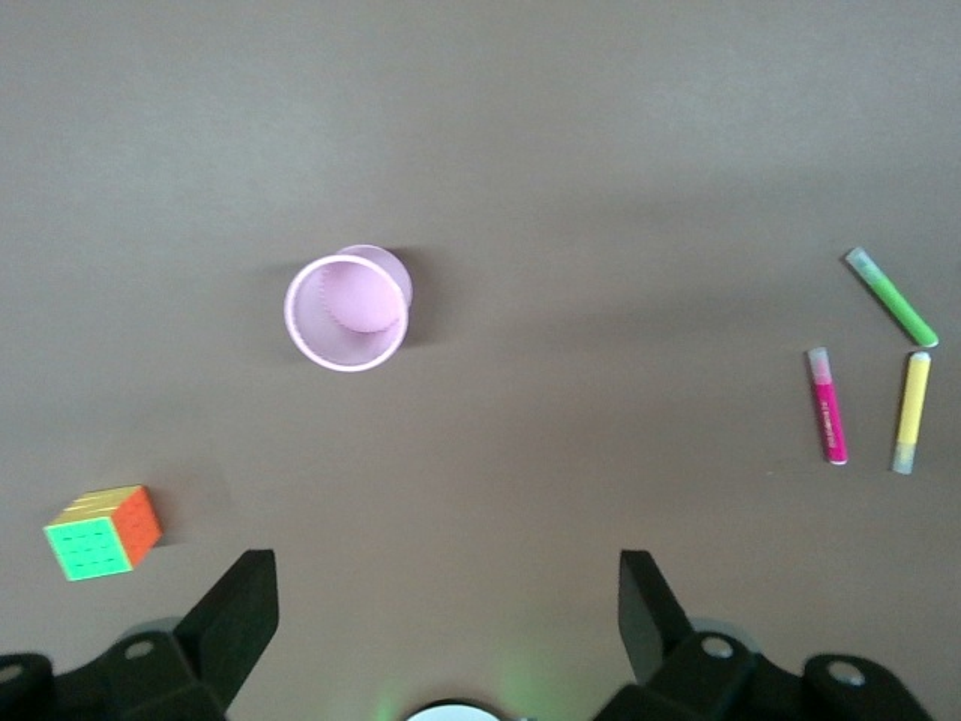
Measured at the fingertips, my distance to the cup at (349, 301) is 15.6 inches.
